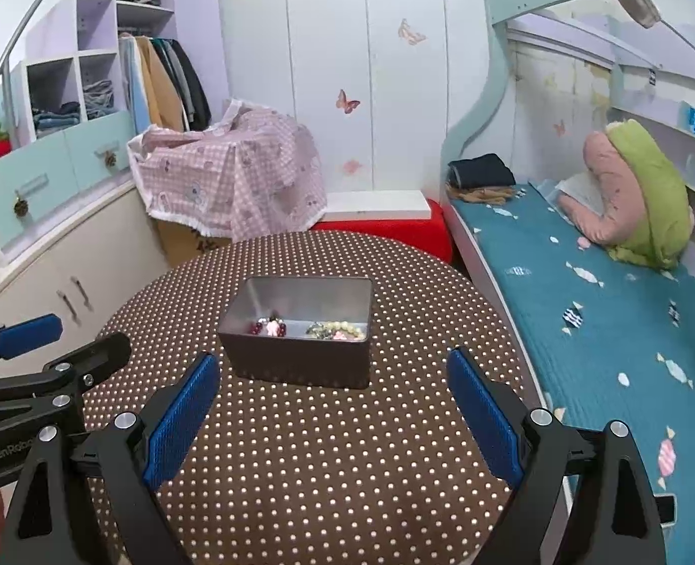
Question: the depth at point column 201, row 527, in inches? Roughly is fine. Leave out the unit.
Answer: 7

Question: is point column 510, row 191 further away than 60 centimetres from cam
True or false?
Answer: true

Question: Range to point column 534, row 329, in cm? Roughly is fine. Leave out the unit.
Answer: 70

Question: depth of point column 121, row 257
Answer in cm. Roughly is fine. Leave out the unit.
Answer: 88

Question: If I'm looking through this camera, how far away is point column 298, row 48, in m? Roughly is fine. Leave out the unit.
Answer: 1.24

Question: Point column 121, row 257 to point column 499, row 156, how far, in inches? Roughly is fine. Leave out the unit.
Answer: 73

